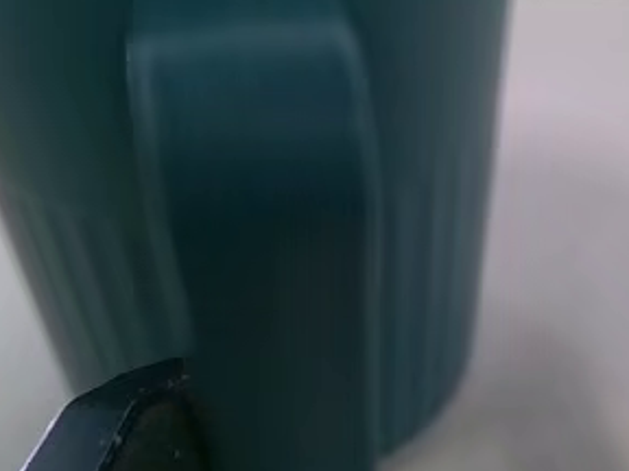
Question: From where this photo was taken, how far away is the handle at x=271, y=282?
a: 1 centimetre
b: 4 centimetres
c: 7 centimetres
d: 2 centimetres
Answer: c: 7 centimetres

Question: Distance, the spot at x=260, y=321 to the spot at x=280, y=62?
a: 4 centimetres
b: 2 centimetres
Answer: b: 2 centimetres

Question: Camera distance of the spot at x=291, y=435?
a: 8 centimetres
b: 16 centimetres
Answer: a: 8 centimetres

Question: Which has the larger depth value, the spot at x=236, y=1 or the spot at x=464, y=439?
a: the spot at x=464, y=439
b: the spot at x=236, y=1
Answer: a: the spot at x=464, y=439

Question: How much distance separates the camera from the spot at x=280, y=62?
a: 7 centimetres
b: 4 centimetres
Answer: a: 7 centimetres

Question: Could you estimate how far the spot at x=256, y=142 is from the camera?
a: 21 centimetres
b: 4 centimetres
c: 12 centimetres
d: 7 centimetres
Answer: d: 7 centimetres

